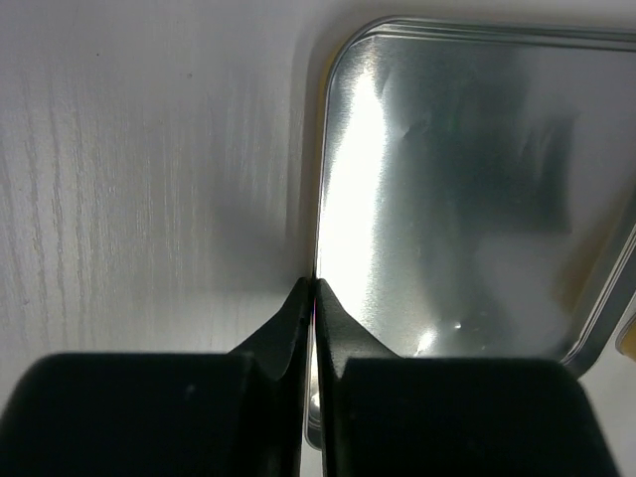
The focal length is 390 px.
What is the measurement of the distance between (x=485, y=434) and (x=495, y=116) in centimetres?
13.7

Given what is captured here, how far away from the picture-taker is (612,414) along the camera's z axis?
0.298 m

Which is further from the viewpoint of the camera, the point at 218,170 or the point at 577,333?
the point at 577,333

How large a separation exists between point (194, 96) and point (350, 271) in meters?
0.085

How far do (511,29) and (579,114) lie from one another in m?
0.051

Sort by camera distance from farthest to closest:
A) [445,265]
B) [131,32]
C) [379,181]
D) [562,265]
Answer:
[562,265] → [445,265] → [379,181] → [131,32]

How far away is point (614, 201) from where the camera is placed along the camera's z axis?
0.184m

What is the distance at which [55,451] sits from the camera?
0.094 feet

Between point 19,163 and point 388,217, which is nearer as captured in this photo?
point 19,163

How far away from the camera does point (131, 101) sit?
0.344 feet

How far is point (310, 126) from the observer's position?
12.3cm

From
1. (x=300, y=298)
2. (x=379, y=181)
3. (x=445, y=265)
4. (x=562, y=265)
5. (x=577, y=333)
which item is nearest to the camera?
(x=300, y=298)

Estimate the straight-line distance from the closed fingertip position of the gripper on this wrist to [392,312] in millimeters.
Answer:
46

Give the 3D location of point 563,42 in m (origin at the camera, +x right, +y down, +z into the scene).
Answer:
(0.086, -0.070, 0.136)

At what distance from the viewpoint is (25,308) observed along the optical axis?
122mm

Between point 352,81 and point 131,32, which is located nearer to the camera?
point 131,32

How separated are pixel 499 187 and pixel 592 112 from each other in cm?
4.7

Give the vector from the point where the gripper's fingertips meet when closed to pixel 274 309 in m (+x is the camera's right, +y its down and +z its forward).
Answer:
(-0.014, 0.009, 0.003)

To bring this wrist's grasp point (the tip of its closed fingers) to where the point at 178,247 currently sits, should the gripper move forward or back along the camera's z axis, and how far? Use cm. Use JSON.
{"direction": "back", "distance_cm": 2.1}

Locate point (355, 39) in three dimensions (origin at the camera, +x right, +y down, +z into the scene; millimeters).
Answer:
(11, -60, 115)

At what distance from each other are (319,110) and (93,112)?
0.063 meters

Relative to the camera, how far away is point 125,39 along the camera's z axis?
98 millimetres

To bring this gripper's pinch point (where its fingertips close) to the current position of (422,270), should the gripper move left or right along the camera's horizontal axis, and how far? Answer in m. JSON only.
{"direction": "right", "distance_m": 0.048}

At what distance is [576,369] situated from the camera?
24.8 centimetres

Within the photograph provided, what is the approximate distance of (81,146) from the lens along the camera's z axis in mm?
106

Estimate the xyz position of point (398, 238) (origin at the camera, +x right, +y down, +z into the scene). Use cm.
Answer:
(3.2, -0.1, 15.5)

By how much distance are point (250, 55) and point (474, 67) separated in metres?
0.075
